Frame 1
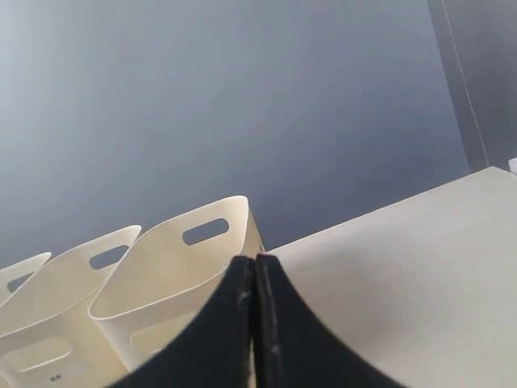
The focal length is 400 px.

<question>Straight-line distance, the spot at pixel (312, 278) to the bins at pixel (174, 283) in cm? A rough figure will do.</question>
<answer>~21cm</answer>
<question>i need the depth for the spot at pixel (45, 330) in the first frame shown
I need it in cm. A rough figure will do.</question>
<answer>~44cm</answer>
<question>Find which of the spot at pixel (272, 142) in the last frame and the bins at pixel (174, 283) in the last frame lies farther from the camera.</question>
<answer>The spot at pixel (272, 142) in the last frame</answer>
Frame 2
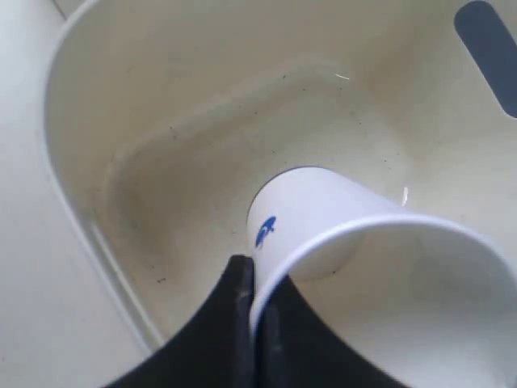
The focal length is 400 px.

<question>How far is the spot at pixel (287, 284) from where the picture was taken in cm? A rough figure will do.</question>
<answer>~10cm</answer>
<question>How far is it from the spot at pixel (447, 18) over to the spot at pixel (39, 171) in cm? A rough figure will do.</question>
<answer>~26cm</answer>
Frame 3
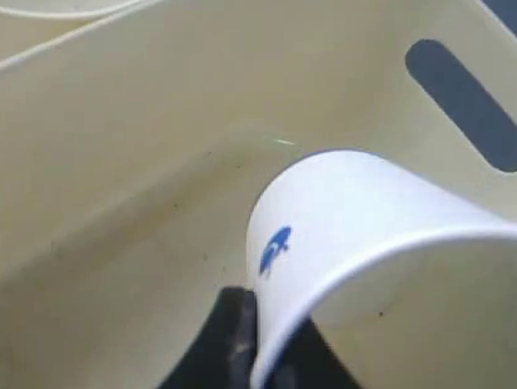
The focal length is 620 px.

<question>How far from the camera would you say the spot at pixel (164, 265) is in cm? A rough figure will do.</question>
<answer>~30cm</answer>
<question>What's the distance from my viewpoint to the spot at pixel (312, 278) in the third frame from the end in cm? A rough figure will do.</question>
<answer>~57cm</answer>
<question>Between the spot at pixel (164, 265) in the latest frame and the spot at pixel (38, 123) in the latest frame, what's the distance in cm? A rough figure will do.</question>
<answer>~12cm</answer>
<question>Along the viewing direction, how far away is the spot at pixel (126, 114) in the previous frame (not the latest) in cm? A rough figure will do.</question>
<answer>~20cm</answer>
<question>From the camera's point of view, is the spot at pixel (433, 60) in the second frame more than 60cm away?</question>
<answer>No</answer>
